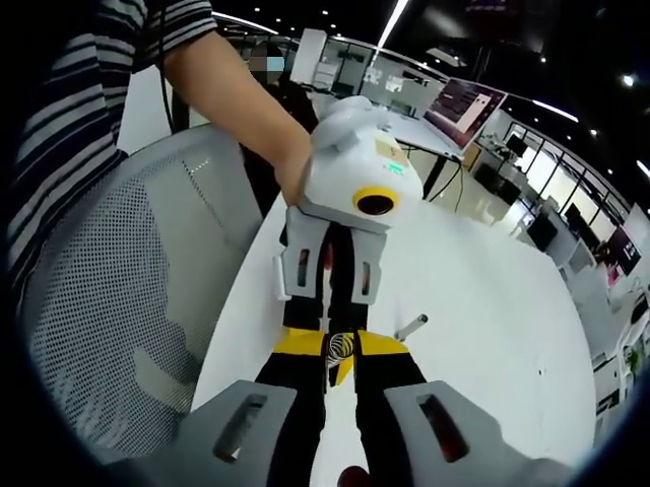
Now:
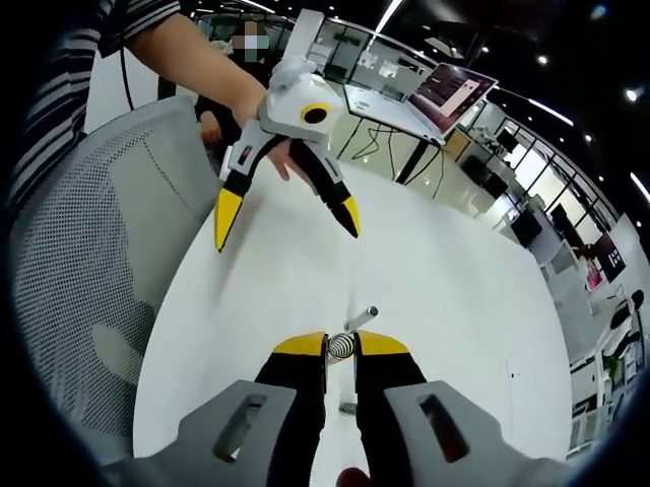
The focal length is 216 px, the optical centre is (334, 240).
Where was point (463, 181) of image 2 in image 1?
[478, 190]
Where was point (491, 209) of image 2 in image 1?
[506, 216]
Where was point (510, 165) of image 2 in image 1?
[521, 170]
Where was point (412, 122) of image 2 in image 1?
[431, 139]
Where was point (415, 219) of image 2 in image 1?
[443, 234]
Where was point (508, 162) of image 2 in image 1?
[519, 167]
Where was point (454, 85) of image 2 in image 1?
[467, 100]
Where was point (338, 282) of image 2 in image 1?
[384, 296]
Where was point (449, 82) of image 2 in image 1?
[461, 97]
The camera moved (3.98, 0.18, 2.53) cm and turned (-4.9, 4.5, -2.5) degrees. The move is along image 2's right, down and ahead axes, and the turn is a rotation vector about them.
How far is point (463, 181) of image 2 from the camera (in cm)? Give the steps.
Match in image 1: (478, 190)
Lens distortion: too large to triangulate
Estimated depth ≈ 365.8 cm
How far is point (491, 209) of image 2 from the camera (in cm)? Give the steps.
Match in image 1: (506, 216)
Lens distortion: too large to triangulate
Estimated depth ≈ 332.6 cm
